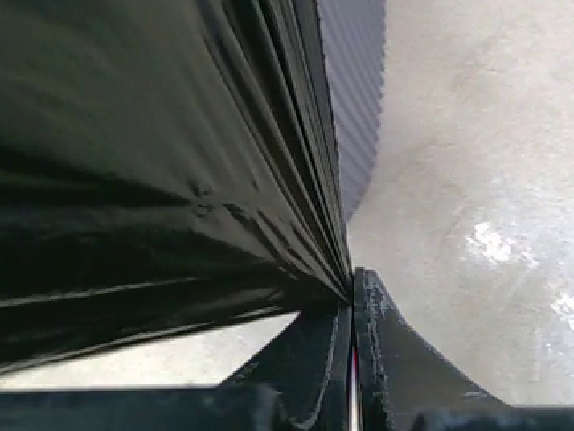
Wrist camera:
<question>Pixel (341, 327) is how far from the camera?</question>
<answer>approx. 10.6 centimetres</answer>
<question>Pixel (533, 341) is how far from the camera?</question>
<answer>approx. 20.2 centimetres</answer>
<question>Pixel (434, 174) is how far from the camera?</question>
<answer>approx. 21.9 centimetres</answer>
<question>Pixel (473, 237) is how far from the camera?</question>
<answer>approx. 21.2 centimetres</answer>
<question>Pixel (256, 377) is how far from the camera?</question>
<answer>approx. 8.6 centimetres</answer>
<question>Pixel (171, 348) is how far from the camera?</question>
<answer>approx. 24.7 centimetres</answer>
